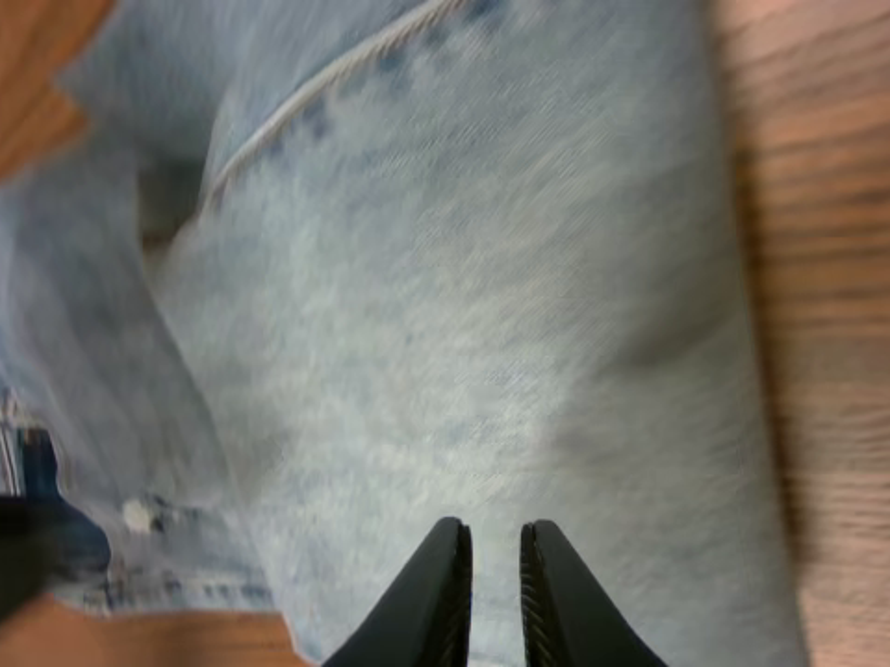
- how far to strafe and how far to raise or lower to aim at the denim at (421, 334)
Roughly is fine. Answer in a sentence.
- The end effector points straight at the denim at (421, 334) after shifting 2 centimetres to the left and 1 centimetre up.
